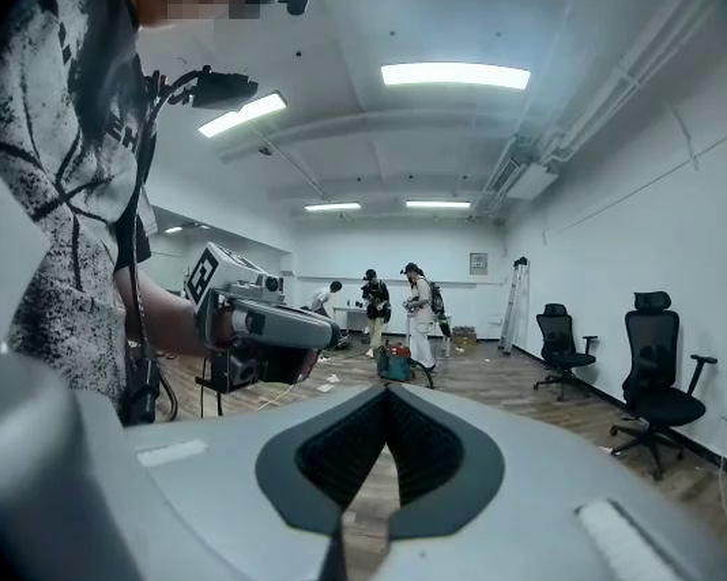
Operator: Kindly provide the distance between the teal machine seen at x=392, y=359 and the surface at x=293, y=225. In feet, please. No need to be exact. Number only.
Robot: 15
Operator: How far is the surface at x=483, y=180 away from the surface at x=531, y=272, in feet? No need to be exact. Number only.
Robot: 7
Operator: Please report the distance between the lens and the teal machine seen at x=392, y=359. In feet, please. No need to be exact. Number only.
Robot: 8
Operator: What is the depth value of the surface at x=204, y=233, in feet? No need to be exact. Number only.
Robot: 14
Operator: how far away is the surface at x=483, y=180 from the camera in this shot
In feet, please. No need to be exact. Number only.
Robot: 11
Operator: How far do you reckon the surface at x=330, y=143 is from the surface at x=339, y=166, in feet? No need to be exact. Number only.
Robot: 2
